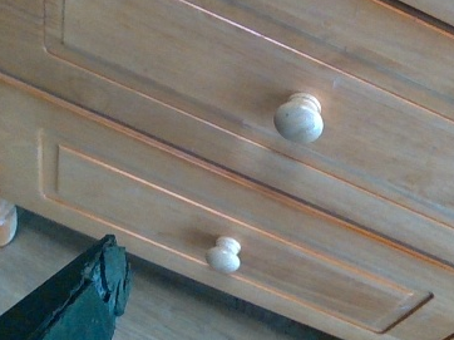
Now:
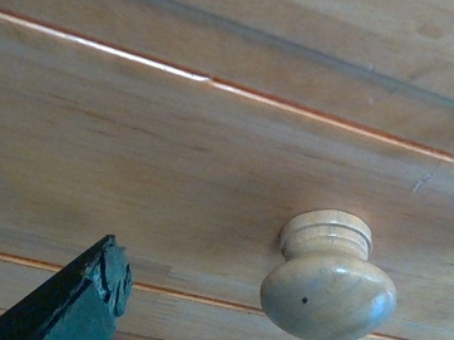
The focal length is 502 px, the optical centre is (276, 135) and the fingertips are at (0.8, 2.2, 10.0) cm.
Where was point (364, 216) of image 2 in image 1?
[317, 97]
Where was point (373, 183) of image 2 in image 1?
[318, 81]
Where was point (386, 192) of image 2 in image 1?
[324, 86]
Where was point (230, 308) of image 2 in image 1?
[265, 149]
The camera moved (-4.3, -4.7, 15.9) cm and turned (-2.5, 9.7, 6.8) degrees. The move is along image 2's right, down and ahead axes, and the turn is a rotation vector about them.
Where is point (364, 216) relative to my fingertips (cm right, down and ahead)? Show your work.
In image 1: (317, 97)
Lens distortion: small
Without the rotation = (317, 97) rotated by (2.5, -9.7, -6.8) degrees = (226, 75)
Parallax in y = 75 - 216 = -141 px
Pixels from centre = 75 - 135 = -60 px
Depth = (focal length · move down - pixels from centre · move ahead) / parallax = (502 · (-4.7) - (-60) · 15.9) / (-141) = (-2359.4 - (-954)) / (-141) = -1405.4 / (-141) = 10.0 cm
Right of the camera = (x - centre x) · depth / focal length = (364 - 276) · 10.0 / 502 = 1.8 cm
Down from the camera = (y - centre y) · depth / focal length = (216 - 135) · 10.0 / 502 = 1.6 cm
From the fingertips = (right, down, depth) - fingertips = (1.8, 1.6, 10.0) - (0.8, 2.2, 10.0) = (1.0, -0.6, 0.0) cm
Between the fingers? yes
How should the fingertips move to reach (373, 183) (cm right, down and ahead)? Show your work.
In image 1: (318, 81)
Lens distortion: small
Without the rotation = (318, 81) rotated by (2.5, -9.7, -6.8) degrees = (225, 59)
Parallax in x = 225 - 373 = -148 px
Pixels from centre = 225 - 276 = -51 px
Depth = (focal length · move right - pixels from centre · move ahead) / parallax = (502 · (-4.3) - (-51) · 15.9) / (-148) = (-2158.6 - (-810.9)) / (-148) = -1347.7 / (-148) = 9.1 cm
Right of the camera = (x - centre x) · depth / focal length = (373 - 276) · 9.1 / 502 = 1.8 cm
Down from the camera = (y - centre y) · depth / focal length = (183 - 135) · 9.1 / 502 = 0.9 cm
From the fingertips = (right, down, depth) - fingertips = (1.8, 0.9, 9.1) - (0.8, 2.2, 10.0) = (1.0, -1.3, -0.9) cm
Between the fingers? maybe
